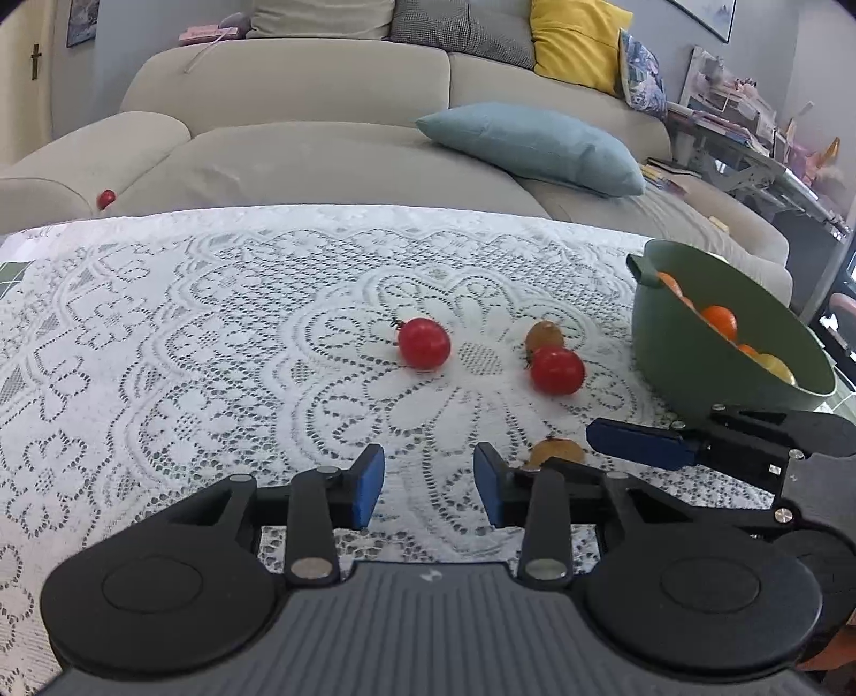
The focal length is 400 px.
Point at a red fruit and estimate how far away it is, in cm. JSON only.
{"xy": [557, 368], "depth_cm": 23.3}
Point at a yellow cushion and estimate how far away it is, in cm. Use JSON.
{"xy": [575, 35], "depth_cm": 98.3}
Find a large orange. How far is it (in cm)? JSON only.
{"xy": [720, 317], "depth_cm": 27.5}
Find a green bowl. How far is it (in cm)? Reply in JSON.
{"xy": [690, 365], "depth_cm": 20.9}
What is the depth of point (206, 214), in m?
0.38
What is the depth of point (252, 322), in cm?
25.5
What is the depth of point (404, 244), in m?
0.38
